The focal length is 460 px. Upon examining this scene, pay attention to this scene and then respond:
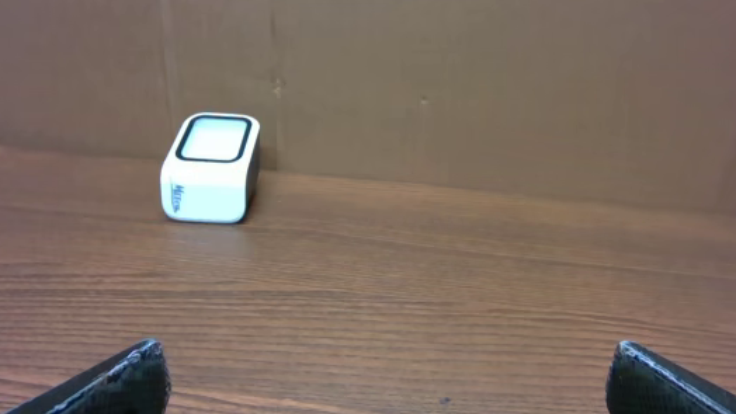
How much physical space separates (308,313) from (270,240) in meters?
0.125

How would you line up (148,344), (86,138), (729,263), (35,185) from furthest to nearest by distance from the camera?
(86,138) → (35,185) → (729,263) → (148,344)

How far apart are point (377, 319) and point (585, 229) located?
0.318 metres

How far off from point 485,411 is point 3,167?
65.4cm

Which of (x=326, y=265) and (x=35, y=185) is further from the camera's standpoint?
(x=35, y=185)

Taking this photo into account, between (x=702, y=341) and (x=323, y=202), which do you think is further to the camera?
(x=323, y=202)

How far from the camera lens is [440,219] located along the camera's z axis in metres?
0.551

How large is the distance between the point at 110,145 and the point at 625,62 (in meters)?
0.706

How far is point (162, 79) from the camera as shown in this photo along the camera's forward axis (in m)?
0.613

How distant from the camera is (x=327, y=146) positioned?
63.4cm

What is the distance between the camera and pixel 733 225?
0.590m

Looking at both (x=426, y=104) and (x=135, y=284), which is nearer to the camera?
(x=135, y=284)

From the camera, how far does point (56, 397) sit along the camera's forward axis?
69 mm

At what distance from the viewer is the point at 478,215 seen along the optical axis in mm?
566

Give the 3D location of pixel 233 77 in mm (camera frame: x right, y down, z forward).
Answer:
(-176, -170, 603)

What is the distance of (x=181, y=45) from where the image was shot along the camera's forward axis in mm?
591

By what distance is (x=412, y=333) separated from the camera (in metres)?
0.370

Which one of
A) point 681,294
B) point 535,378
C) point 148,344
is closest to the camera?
point 148,344

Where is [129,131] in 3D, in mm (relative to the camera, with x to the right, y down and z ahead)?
(-335, -107, 651)

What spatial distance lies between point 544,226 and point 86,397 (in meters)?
0.543

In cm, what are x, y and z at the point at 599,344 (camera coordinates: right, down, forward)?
(19.2, 11.4, 37.1)

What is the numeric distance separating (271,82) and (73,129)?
0.994ft

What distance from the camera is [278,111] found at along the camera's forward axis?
0.618 m
